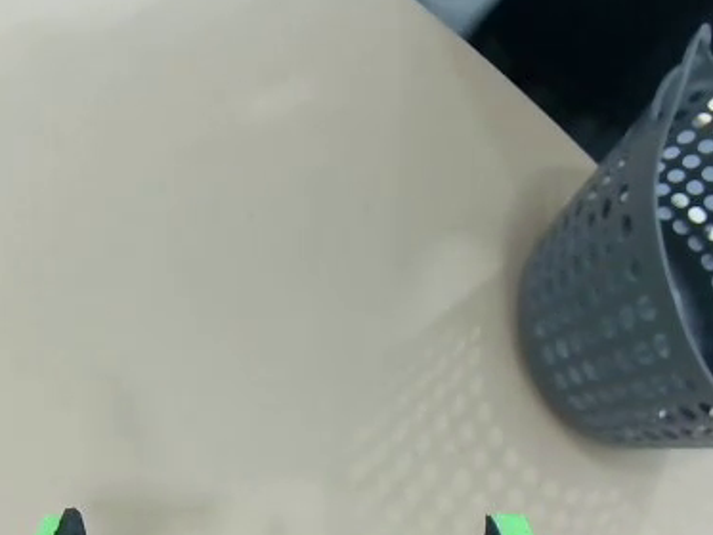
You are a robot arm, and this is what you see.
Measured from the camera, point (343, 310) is 485 mm away.
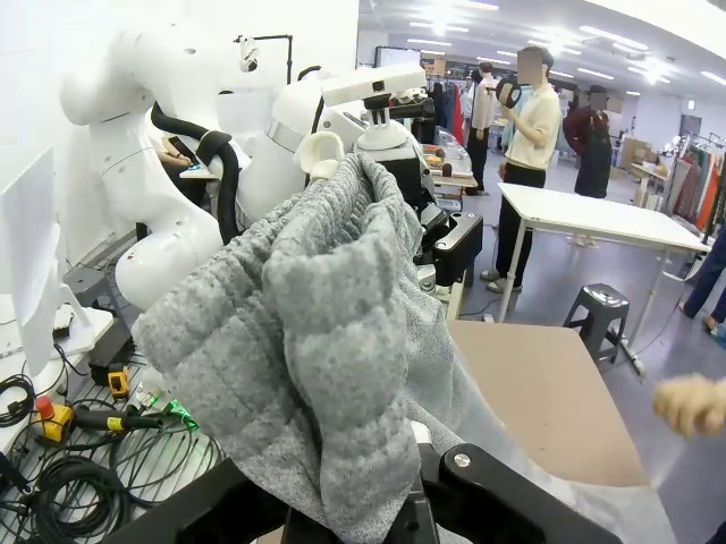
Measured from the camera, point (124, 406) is 771 mm away.
